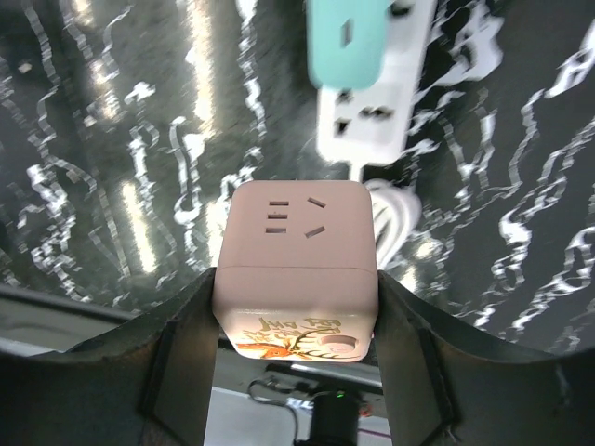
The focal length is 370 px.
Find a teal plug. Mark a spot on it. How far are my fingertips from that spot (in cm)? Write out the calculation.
Where the fingertips would meet: pixel (296, 274), depth ≈ 14.9 cm
Teal plug: pixel (346, 28), depth ≈ 13.3 cm
Ahead = object depth − fingertip depth = 13.3 − 14.9 = -1.6 cm
Right of the fingertips ≈ 1.8 cm
Down from the fingertips ≈ -9.2 cm
Total distance = √(ahead² + right² + down²) = √((-1.6)² + 1.8² + (-9.2)²) = 9.5 cm
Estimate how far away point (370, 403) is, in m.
0.484
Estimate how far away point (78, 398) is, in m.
0.067
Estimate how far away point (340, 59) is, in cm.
14.0
